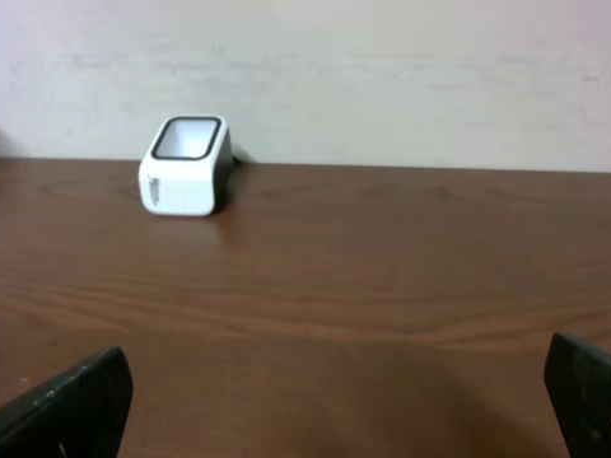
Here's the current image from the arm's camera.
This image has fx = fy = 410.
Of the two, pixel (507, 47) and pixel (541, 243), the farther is pixel (507, 47).
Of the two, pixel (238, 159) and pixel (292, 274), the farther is pixel (238, 159).
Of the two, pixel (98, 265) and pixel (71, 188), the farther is pixel (71, 188).
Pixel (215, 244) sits forty-four centimetres from the camera.
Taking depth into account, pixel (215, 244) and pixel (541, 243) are thirty-four centimetres apart.
